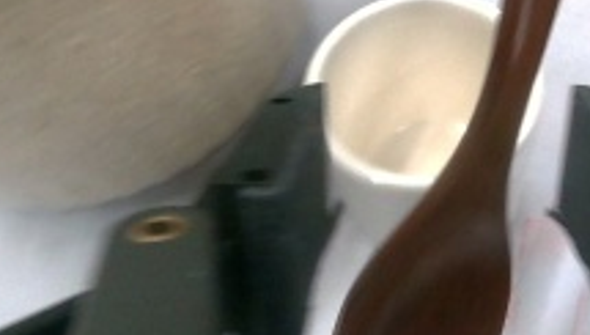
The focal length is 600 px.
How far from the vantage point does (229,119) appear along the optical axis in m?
0.218

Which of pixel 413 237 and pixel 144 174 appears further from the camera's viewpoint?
pixel 144 174

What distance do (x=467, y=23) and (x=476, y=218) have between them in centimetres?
8.5

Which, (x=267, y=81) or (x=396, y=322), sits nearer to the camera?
(x=396, y=322)

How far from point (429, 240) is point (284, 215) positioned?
3.1 cm

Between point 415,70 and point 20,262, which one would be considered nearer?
point 415,70

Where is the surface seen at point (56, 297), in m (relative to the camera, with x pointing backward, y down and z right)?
(-0.235, 0.048, -0.085)

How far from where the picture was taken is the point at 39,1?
147mm

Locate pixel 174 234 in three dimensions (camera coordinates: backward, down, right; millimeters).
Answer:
(-83, 9, -16)

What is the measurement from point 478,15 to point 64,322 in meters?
0.130

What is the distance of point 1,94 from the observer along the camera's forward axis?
167 mm

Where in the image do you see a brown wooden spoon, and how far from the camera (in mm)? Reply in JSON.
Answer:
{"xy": [434, 328], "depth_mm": 105}

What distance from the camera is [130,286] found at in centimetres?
7.3

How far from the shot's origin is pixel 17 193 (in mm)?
212

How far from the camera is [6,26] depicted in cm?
15.0

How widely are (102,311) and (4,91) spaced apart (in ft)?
0.377

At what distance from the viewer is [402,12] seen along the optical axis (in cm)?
17.2

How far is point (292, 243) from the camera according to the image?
0.288ft
